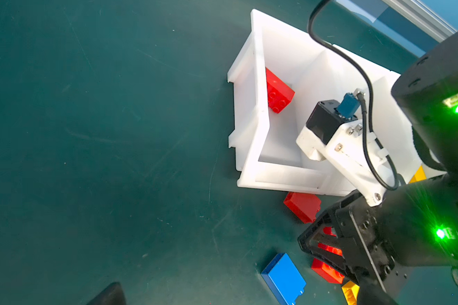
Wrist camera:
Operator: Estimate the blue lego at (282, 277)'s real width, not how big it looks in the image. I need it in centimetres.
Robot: That'd be about 3.4 centimetres.
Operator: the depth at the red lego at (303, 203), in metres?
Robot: It's 0.278 metres away.
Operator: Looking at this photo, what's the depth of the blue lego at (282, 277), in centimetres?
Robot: Maybe 23.8 centimetres.
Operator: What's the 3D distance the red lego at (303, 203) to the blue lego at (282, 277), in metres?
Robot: It comes to 0.080 metres.
